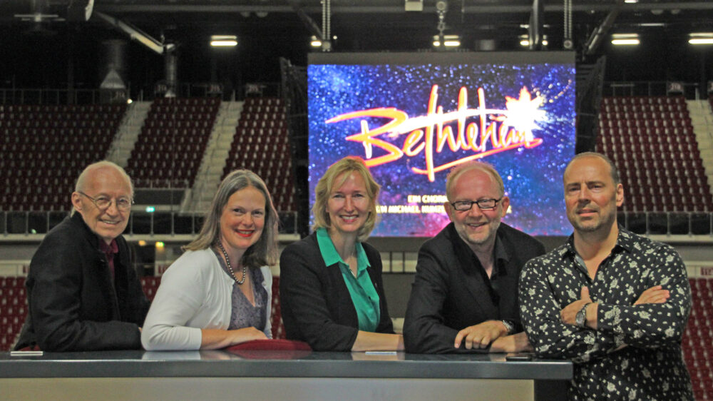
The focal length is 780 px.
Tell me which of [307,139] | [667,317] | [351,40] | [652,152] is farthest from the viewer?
[351,40]

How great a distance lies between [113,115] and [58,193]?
3.56 metres

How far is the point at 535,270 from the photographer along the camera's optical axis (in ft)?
7.63

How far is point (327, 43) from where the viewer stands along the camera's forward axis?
8086 mm

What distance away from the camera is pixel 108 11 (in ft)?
48.4

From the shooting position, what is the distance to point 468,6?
14039 mm

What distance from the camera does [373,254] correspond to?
9.61 feet

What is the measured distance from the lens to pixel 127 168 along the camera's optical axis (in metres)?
15.9

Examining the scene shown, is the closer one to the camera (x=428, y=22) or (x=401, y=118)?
(x=401, y=118)

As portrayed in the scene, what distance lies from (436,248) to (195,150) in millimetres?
14440

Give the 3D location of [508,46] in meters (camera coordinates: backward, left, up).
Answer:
(-18.58, -3.62, 3.67)

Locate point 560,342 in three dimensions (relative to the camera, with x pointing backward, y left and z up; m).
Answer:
(-2.09, -0.54, -0.38)

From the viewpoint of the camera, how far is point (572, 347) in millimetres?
2094

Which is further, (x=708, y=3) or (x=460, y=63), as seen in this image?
(x=708, y=3)

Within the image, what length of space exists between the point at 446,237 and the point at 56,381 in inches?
50.8

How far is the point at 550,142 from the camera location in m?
7.44

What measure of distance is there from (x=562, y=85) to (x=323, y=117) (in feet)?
7.43

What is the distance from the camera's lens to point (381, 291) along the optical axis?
2887 mm

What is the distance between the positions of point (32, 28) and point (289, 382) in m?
8.75

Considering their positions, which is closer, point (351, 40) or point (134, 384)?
point (134, 384)

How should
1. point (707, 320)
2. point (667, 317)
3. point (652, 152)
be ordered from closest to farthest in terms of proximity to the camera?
1. point (667, 317)
2. point (707, 320)
3. point (652, 152)

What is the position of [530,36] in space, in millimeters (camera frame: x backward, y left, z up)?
(-10695, -2386, 2239)

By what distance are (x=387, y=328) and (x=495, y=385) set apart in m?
0.86
